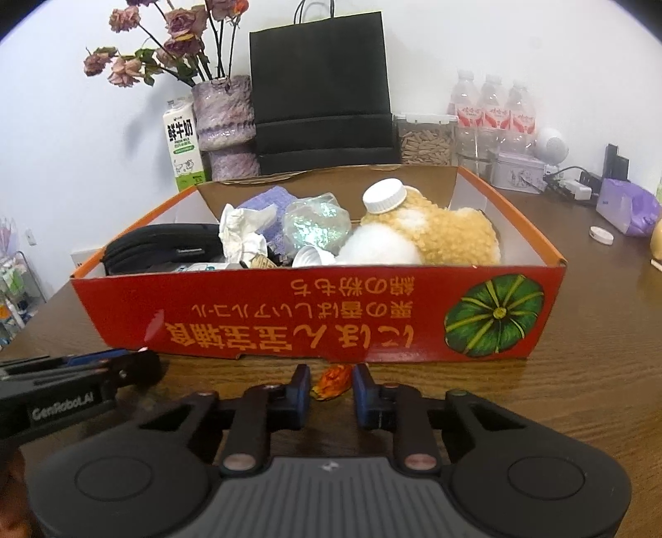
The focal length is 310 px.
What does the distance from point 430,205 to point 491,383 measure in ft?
0.409

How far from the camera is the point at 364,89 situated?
0.446 metres

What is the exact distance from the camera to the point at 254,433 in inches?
2.64

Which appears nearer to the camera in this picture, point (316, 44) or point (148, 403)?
point (148, 403)

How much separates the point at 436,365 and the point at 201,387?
0.488 ft

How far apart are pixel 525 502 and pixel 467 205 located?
306 mm

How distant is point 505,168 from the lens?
463 mm

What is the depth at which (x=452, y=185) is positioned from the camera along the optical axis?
12.72 inches

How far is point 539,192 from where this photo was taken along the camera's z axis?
463 millimetres

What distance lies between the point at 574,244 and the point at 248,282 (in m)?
0.382

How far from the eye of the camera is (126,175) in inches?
28.49

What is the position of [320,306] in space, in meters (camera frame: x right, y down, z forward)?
(-0.006, 0.004, 0.156)

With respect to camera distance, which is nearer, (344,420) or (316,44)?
(344,420)

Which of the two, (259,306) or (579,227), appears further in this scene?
(579,227)

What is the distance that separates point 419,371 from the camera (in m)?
0.177

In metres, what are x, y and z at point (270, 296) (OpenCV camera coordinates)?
(-0.031, -0.001, 0.156)

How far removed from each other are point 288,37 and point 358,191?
37.5cm

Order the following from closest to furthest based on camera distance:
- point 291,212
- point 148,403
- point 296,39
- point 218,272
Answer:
point 218,272
point 148,403
point 291,212
point 296,39

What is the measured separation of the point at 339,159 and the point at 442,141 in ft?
0.637

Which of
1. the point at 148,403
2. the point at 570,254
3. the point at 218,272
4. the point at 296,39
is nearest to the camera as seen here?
the point at 218,272

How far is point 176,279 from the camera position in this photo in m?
0.155

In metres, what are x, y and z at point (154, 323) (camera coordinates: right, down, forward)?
(-0.119, 0.016, 0.182)

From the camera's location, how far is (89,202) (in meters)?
0.792
